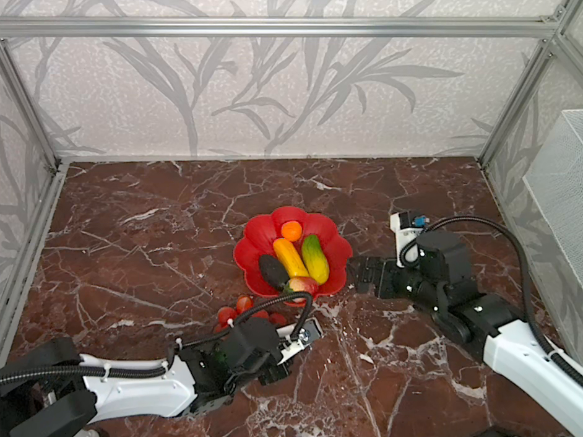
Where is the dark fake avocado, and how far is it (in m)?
(273, 272), 0.969 m
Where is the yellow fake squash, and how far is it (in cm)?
(294, 265), 98.0 cm
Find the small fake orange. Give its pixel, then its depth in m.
(291, 230), 1.045 m
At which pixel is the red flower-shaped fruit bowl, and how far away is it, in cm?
(260, 232), 106.2 cm
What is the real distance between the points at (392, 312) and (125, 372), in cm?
62.5
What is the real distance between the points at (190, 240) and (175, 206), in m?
0.115
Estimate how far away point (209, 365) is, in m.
0.665
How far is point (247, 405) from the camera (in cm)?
83.9
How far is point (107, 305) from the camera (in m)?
0.970
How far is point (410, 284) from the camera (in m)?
0.707
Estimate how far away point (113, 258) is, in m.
1.042
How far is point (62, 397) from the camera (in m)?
0.443
